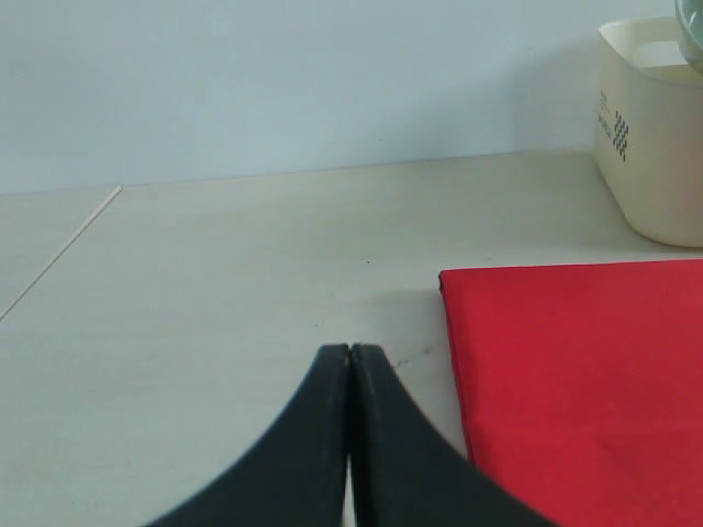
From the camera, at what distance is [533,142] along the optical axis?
658mm

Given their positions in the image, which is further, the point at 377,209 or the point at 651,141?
the point at 377,209

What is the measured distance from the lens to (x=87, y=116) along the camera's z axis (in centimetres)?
67.4

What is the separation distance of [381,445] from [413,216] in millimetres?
493

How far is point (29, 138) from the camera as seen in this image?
2.284 feet

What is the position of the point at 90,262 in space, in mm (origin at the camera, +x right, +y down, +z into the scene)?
(-268, 25, 564)

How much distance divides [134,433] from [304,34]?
1.442 ft

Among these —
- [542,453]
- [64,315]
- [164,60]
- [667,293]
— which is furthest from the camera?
[164,60]

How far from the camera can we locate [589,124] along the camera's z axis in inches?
25.26

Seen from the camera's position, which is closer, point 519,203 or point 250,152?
point 519,203

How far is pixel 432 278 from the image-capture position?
470mm

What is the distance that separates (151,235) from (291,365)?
0.927ft

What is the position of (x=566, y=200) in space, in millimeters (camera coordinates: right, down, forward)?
(221, -40, 554)

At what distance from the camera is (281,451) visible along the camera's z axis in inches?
2.95

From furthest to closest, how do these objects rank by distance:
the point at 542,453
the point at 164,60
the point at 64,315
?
the point at 164,60
the point at 64,315
the point at 542,453

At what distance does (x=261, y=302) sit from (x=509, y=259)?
22.1 cm

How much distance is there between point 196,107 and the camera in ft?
2.158

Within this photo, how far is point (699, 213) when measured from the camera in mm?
439

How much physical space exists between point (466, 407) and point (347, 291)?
0.170 metres

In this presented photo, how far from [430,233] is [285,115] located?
247 millimetres

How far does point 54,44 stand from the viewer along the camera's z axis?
24.64 inches

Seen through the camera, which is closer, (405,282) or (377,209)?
(405,282)

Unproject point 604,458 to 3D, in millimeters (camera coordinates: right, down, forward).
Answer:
(134, 115, 287)
